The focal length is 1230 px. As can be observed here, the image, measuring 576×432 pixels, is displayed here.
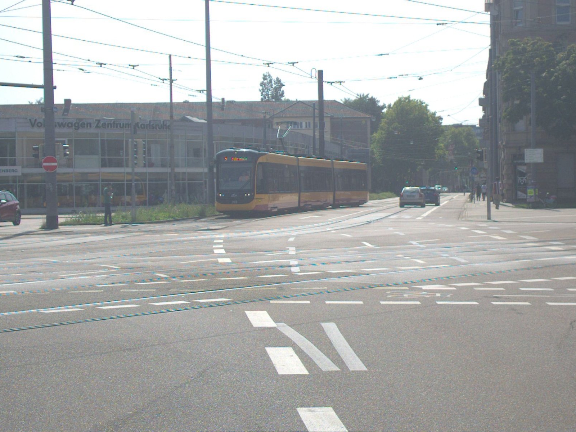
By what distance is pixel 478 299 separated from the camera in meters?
16.0

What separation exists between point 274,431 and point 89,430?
1.17 meters

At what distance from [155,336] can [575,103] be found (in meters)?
64.4

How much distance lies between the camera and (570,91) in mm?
72191

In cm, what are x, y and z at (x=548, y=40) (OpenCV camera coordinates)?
(1571, -1050, 7438)

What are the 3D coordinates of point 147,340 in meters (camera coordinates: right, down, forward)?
(-1.36, 1.20, 11.95)

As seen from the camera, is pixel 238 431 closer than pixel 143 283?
Yes

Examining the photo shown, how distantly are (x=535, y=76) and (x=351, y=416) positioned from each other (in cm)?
6699

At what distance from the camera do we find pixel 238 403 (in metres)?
8.86

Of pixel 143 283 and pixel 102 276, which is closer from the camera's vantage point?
pixel 143 283

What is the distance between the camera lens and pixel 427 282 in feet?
59.6

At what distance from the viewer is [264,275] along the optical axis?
65.9 feet

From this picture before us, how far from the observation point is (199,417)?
27.2 ft

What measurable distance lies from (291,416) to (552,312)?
6935mm

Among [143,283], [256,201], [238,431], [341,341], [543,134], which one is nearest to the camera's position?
[238,431]

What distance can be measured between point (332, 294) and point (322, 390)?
709 cm

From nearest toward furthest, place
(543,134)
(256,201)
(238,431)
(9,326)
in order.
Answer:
(238,431) → (9,326) → (256,201) → (543,134)

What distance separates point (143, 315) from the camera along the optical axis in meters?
14.2

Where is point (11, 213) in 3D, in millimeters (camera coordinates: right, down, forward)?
(-11867, -118, 52899)

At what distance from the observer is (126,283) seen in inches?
732

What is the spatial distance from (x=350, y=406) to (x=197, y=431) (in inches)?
54.9

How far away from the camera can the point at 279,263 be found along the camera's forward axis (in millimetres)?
22810

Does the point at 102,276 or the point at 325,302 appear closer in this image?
the point at 325,302
